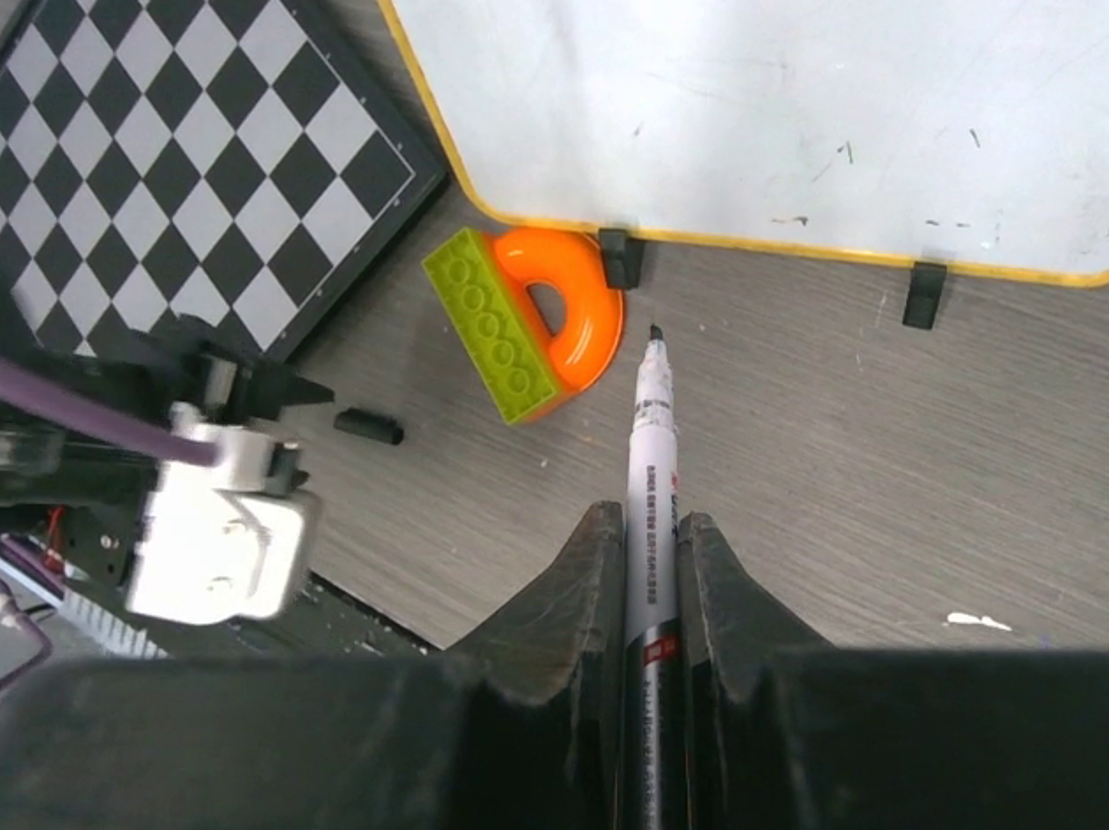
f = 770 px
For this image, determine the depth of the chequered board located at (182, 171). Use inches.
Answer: I'd say 17.9 inches.
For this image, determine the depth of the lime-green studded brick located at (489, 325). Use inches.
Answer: I'd say 15.1 inches.
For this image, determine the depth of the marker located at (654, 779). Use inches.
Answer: I'd say 4.0 inches.
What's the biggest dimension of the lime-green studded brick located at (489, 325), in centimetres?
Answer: It's 9.7 centimetres long.
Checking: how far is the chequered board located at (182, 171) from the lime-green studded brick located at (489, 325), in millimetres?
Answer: roughly 238 millimetres
